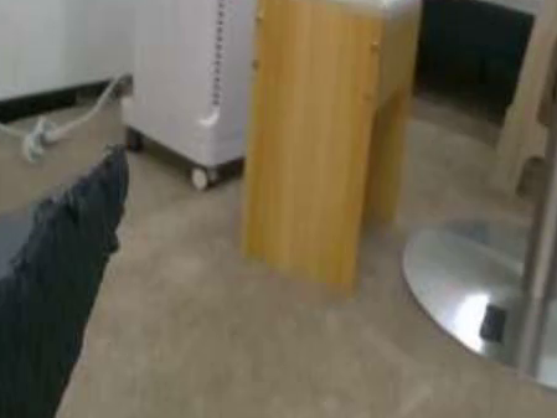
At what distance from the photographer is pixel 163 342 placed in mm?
980

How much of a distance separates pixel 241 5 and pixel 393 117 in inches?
15.45

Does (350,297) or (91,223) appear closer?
(91,223)

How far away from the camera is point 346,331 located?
105.3 centimetres

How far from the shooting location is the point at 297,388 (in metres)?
0.92

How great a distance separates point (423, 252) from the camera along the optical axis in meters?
1.30

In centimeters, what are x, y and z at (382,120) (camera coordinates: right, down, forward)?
(23.6, -15.1, 134.3)

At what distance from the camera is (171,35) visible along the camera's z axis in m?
1.41

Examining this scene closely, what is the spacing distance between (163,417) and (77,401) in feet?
0.38

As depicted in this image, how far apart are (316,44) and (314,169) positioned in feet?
0.57

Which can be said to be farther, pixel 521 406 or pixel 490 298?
pixel 490 298

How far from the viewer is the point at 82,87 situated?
1835 mm

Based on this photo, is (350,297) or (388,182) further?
(388,182)

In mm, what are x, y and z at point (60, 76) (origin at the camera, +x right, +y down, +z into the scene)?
(-617, -287, 1761)

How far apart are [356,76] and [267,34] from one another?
0.17 meters

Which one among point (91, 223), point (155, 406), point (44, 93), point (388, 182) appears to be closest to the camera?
point (91, 223)

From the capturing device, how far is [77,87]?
5.959ft

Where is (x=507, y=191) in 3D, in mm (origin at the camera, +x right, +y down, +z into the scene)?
(660, -39, 1688)

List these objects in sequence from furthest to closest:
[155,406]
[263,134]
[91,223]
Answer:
[263,134] → [155,406] → [91,223]

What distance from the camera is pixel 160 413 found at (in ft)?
2.81

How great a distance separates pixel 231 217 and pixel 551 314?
2.238 ft

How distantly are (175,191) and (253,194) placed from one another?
0.32m

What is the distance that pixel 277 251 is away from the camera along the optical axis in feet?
3.89
